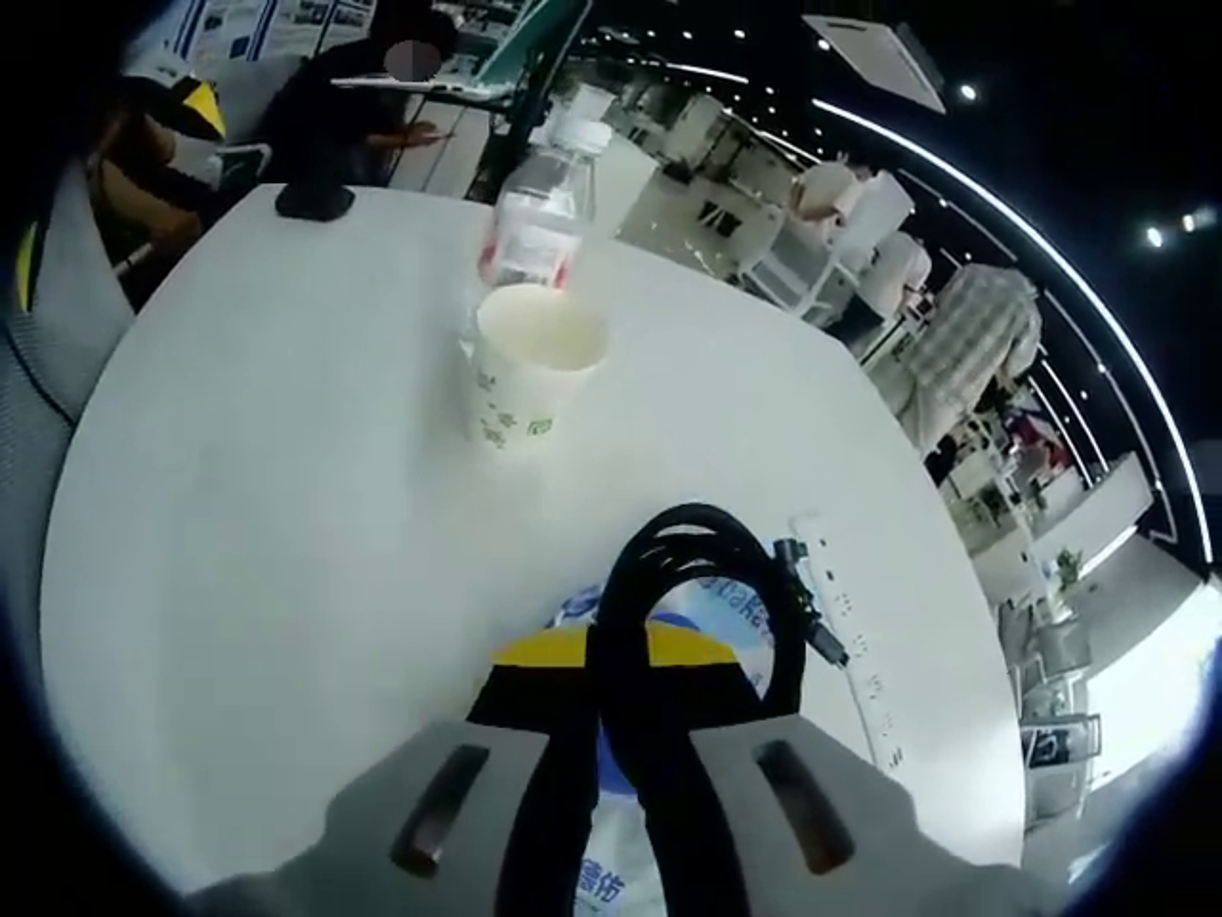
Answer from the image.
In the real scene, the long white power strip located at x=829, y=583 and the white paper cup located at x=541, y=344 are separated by 29.8 centimetres, point to point.
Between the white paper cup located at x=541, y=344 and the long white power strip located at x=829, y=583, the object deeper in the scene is the long white power strip.
